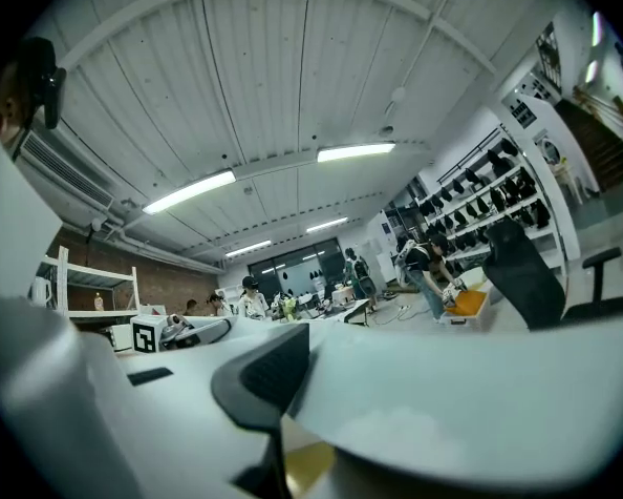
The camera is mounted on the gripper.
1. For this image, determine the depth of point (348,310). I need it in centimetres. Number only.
203.8
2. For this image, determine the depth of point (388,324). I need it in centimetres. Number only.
248.9
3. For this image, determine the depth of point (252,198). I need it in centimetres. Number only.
267.7
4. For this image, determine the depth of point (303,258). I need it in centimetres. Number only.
452.8
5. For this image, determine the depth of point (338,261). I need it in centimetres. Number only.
447.5
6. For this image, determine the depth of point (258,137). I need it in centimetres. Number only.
158.3
